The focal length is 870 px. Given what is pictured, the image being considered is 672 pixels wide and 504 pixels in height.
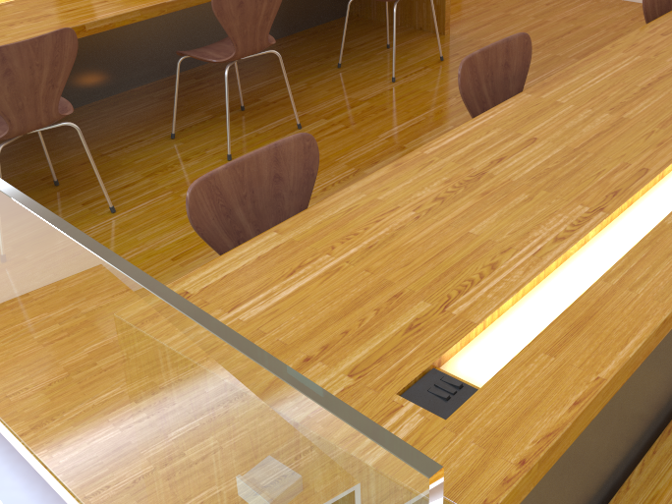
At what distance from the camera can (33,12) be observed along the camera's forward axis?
3.31m

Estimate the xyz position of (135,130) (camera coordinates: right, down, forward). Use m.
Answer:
(-0.88, -0.54, 3.84)

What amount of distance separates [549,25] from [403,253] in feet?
12.3

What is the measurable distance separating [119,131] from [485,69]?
1.92 metres

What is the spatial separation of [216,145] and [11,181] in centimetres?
81

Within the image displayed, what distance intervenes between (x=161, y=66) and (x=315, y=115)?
3.18ft

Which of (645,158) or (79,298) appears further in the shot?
(645,158)

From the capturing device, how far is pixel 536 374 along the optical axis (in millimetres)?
1359

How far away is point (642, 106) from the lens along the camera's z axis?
2290 millimetres

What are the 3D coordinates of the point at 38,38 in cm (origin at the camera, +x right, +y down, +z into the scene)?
(-93, -67, 272)

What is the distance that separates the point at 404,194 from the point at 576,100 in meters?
0.73

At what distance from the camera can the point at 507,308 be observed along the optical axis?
60.8 inches

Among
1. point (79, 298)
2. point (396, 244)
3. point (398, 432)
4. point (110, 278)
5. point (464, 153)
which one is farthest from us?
point (464, 153)

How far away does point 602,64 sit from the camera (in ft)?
8.50

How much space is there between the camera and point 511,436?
4.09ft

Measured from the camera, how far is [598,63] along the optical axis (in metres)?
2.60

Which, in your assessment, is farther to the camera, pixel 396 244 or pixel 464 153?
pixel 464 153

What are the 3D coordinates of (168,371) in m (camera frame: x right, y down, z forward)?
(-0.26, 0.18, 1.37)

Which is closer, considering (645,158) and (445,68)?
(645,158)

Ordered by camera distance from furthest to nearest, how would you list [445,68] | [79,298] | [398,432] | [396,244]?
[445,68], [396,244], [79,298], [398,432]

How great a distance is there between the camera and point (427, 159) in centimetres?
205

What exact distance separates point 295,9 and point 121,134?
5.28 feet

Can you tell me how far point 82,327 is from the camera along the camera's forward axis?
157 cm
